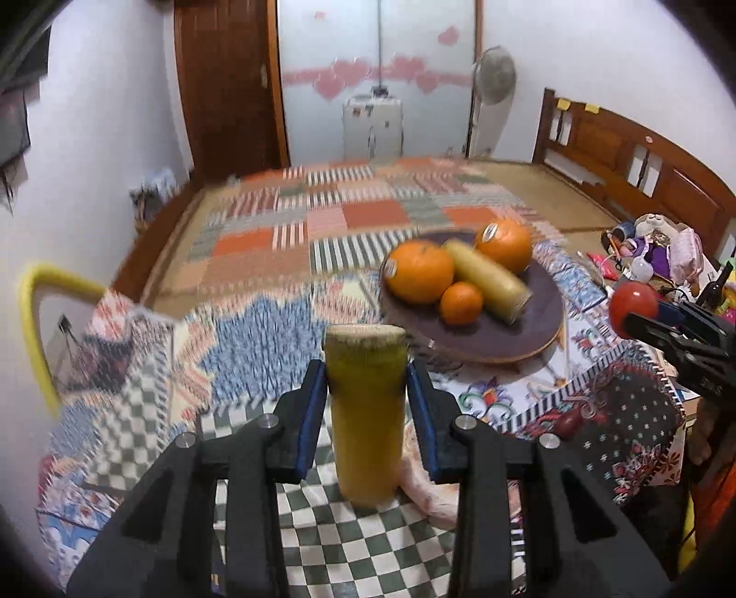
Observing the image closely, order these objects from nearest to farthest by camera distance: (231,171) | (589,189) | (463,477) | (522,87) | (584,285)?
(463,477) < (584,285) < (589,189) < (522,87) < (231,171)

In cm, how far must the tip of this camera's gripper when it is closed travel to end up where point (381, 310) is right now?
14.8

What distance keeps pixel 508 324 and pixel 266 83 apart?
2.608 metres

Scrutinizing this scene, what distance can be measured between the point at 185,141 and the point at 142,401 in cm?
272.0

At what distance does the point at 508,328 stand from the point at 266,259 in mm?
584

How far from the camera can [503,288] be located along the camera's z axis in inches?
9.19

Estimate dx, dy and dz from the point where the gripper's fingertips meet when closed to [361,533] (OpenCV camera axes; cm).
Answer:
(-0.4, 11.4, 0.1)

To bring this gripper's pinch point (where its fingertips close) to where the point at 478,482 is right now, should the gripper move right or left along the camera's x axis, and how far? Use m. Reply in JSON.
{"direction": "right", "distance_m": 0.027}

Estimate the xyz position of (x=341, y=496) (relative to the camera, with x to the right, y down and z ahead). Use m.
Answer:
(-0.018, 0.130, 0.151)

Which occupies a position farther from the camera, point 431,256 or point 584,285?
point 584,285

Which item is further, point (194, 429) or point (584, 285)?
point (584, 285)

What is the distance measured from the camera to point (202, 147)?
2.010m

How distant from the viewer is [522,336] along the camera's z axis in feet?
0.750

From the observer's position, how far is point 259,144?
2.153 metres

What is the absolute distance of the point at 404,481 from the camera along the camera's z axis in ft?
0.472

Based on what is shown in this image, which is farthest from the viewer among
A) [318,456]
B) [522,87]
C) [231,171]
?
[231,171]

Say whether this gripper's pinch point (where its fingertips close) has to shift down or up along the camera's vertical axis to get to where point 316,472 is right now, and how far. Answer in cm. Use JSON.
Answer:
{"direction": "down", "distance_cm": 8.4}

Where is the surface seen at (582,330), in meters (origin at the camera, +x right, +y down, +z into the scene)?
(0.235, 0.037, 0.245)

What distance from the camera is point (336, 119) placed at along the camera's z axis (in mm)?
1723

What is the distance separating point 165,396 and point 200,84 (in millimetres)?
2699

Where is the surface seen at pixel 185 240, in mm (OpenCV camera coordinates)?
(-593, -181, 761)

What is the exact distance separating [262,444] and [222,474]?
0.054 ft

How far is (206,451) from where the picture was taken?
0.207 feet

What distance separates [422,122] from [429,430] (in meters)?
2.265

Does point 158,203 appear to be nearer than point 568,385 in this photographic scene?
No

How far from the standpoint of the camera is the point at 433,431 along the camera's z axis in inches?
3.00

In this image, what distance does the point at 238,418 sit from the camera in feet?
0.613
